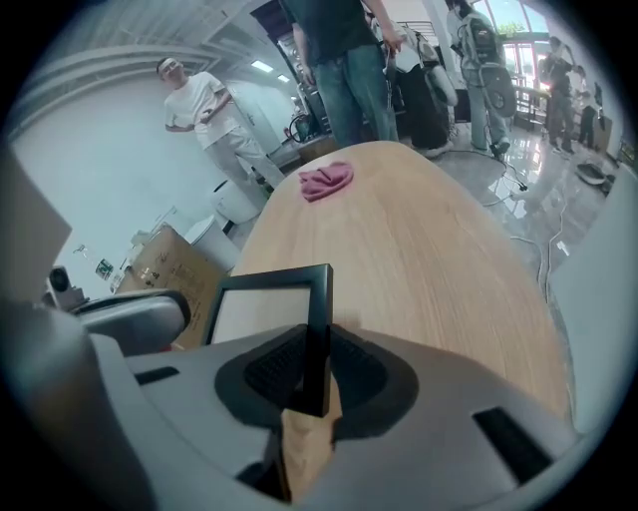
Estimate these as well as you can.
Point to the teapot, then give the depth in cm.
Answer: I don't see a teapot.
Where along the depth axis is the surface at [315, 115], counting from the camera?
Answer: That's 170.8 centimetres.
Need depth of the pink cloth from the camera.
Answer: Around 35.3 centimetres.
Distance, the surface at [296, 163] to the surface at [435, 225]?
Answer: Roughly 225.2 centimetres.
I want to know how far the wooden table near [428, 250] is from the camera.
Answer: Looks like 16.3 centimetres.
